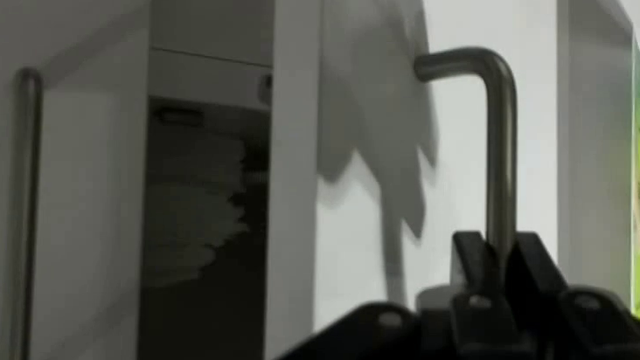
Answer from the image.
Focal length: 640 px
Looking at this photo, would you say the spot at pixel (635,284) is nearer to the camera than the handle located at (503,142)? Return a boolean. false
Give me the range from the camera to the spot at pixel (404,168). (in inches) 7.2 in
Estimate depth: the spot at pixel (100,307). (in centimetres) 23.0 cm
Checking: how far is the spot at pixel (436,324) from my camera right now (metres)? 0.126 m
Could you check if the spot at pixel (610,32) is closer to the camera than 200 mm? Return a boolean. false
